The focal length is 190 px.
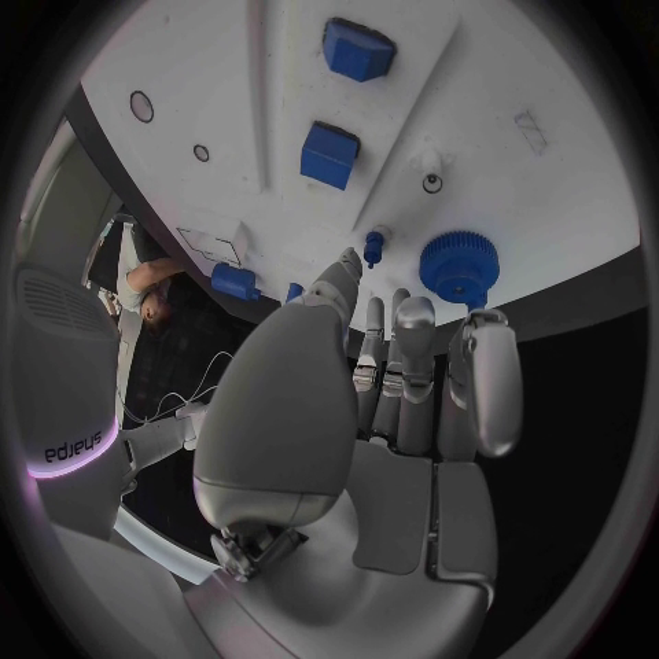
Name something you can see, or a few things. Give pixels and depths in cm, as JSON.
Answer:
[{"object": "blue gear", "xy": [455, 265], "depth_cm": 10.3}]

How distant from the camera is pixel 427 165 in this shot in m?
0.070

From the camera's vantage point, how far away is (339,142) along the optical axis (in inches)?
2.43

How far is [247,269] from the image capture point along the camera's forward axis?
0.761 ft

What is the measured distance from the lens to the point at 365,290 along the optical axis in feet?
0.667

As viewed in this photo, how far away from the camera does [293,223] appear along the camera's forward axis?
137 millimetres

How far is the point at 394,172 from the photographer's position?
80 millimetres

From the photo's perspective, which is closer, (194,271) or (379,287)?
(379,287)

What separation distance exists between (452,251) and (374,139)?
7.3 cm

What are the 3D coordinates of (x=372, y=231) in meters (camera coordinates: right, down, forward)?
(0.028, -0.057, 0.124)

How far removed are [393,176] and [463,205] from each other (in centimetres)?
4.2

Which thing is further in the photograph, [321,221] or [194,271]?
[194,271]

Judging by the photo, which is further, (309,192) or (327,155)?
(309,192)

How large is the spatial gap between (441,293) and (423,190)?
6.7cm

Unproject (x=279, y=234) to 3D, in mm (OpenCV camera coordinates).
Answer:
(-47, -69, 152)

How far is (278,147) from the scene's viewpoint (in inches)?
3.19

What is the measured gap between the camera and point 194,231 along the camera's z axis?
0.436 feet

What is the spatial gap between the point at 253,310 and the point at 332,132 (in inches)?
18.29
